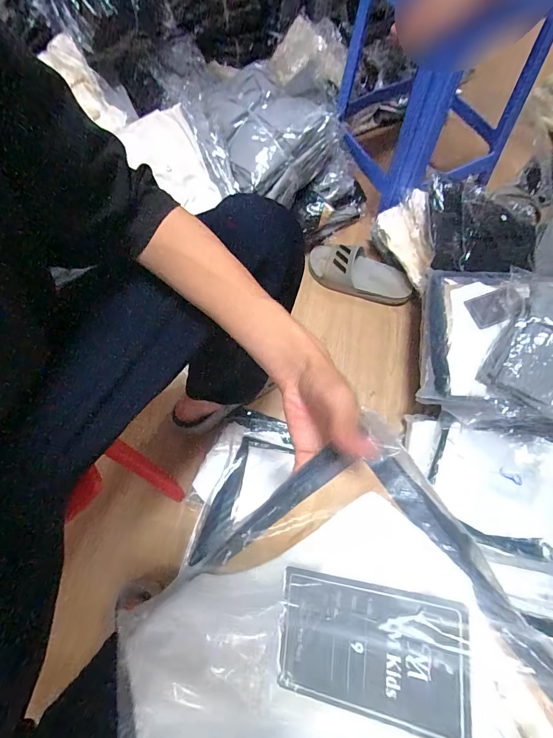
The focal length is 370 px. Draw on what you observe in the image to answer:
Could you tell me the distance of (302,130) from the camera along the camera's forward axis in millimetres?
769

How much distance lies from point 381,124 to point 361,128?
6.6 centimetres

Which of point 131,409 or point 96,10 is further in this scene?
point 96,10

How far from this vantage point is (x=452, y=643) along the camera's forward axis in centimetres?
18.2

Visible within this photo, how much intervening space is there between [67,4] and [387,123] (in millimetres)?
932

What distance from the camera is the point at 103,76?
84.1 cm

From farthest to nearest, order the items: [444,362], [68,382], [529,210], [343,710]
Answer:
[529,210]
[444,362]
[68,382]
[343,710]

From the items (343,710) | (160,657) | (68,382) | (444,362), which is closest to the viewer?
(343,710)

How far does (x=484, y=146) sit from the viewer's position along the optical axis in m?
1.276

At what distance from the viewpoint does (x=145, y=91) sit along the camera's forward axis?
90.2 cm

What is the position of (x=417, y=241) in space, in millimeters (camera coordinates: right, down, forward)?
(338, -305, 888)

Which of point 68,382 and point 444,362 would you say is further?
point 444,362

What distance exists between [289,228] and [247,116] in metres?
0.246

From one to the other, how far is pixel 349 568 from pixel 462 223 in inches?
34.97

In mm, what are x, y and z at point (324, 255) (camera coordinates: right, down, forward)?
(124, -294, 964)

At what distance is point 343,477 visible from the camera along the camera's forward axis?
0.232 m

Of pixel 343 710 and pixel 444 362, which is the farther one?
pixel 444 362

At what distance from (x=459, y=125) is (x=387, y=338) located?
0.871 meters

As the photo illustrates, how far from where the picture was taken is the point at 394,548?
206 millimetres

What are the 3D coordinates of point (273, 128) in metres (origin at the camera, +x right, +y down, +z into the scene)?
(-0.005, -0.504, 0.778)

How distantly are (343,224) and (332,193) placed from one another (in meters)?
0.120

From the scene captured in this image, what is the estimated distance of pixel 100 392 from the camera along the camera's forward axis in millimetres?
432

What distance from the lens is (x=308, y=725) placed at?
198mm
